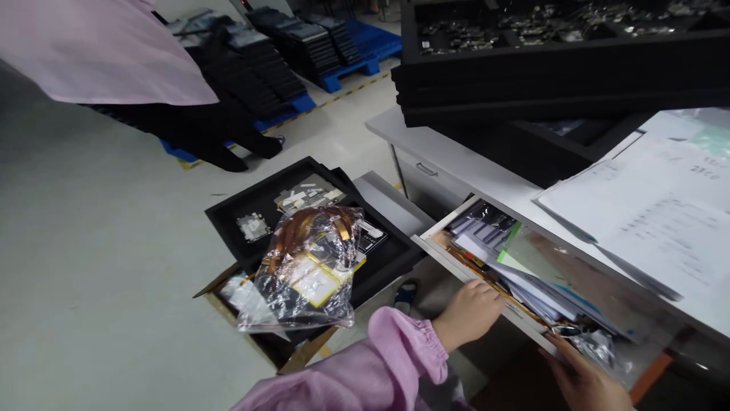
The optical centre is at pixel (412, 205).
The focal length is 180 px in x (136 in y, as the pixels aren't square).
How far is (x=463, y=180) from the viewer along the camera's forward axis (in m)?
0.380

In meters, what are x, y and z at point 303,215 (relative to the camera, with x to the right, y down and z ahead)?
(-0.228, 0.027, 0.378)

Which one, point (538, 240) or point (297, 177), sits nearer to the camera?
point (538, 240)

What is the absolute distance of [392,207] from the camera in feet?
1.727

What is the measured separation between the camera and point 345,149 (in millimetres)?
1783

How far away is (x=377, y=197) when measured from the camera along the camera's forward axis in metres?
0.540

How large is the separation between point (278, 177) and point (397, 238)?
1.230ft

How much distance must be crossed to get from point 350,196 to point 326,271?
211mm

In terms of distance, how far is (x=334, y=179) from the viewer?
45.4cm

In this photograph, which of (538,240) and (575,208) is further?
(538,240)

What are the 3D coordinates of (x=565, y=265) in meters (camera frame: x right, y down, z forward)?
(0.311, 0.161, 0.369)

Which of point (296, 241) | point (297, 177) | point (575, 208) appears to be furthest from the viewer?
point (297, 177)

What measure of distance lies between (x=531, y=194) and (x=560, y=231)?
9.7 cm

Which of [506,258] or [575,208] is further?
[506,258]

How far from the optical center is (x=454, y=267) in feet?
1.220

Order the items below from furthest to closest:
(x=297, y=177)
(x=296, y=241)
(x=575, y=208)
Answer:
(x=297, y=177) → (x=296, y=241) → (x=575, y=208)

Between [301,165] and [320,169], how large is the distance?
0.162 ft

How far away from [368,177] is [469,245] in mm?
408

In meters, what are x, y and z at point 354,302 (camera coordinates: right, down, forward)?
(-0.111, 0.243, 0.346)

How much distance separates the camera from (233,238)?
0.400 meters

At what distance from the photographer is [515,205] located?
1.125ft

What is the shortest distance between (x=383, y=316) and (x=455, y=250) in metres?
0.249

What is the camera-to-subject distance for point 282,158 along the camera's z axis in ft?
4.802
